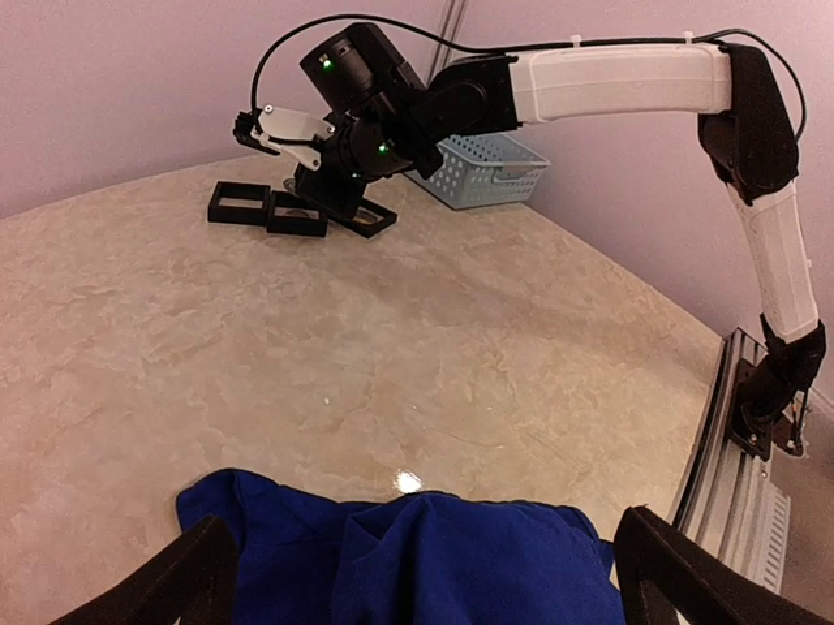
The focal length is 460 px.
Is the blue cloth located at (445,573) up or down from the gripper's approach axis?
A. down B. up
A
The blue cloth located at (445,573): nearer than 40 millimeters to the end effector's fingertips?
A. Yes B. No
B
